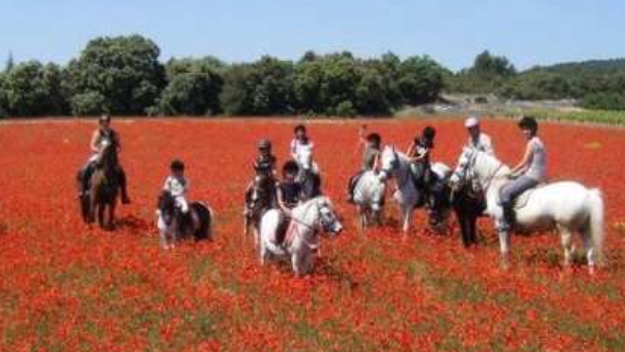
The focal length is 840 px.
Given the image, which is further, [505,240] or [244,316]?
[505,240]

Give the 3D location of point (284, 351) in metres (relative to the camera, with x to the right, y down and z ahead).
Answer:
(-0.31, 1.96, 9.37)

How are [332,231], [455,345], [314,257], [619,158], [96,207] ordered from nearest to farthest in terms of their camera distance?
1. [455,345]
2. [332,231]
3. [314,257]
4. [96,207]
5. [619,158]

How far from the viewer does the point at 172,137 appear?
45938 mm

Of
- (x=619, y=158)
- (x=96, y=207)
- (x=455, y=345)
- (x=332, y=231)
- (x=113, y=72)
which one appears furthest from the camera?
(x=113, y=72)

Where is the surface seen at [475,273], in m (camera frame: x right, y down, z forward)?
(2.53, 1.52, 13.06)

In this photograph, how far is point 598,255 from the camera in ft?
43.8

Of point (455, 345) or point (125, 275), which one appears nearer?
point (455, 345)

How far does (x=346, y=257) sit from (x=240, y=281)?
255 centimetres

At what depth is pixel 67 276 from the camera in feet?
42.4

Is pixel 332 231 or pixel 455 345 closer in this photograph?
pixel 455 345

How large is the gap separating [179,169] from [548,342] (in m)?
7.39

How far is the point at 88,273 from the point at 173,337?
3610 mm

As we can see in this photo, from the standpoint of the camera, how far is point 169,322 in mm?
10502

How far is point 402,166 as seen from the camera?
16.5 meters

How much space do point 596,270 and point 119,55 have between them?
221 ft

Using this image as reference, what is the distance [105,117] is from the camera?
16056mm

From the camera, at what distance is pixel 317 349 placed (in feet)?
31.2

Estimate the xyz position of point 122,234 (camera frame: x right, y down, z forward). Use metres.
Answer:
(-3.76, 1.15, 16.49)

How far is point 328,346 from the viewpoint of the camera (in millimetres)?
9676

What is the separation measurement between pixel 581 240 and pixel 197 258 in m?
6.72

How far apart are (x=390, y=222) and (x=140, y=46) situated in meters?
62.9

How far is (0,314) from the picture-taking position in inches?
418
